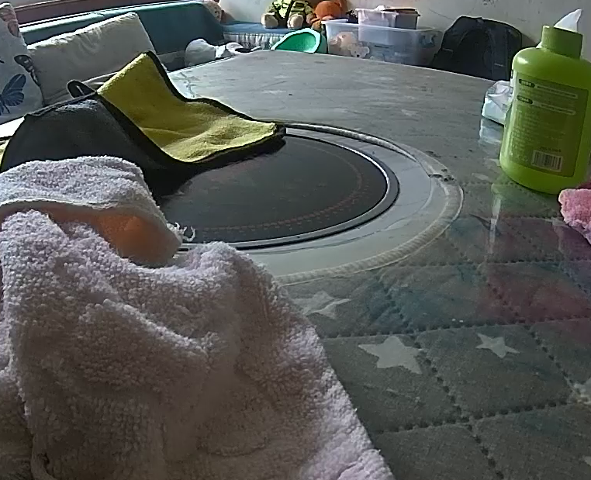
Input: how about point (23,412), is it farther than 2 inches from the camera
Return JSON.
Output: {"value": true}
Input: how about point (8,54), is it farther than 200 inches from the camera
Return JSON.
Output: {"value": false}
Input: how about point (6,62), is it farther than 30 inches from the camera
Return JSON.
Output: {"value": true}
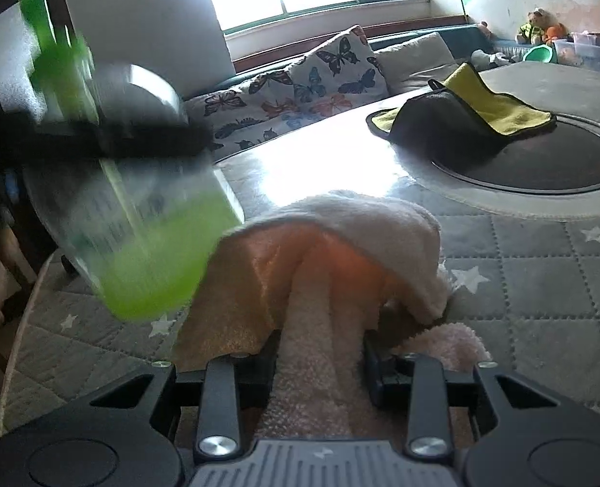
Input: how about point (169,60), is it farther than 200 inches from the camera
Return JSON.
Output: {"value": false}
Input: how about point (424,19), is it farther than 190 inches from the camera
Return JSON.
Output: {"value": false}
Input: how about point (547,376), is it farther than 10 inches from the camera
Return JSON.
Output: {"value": false}
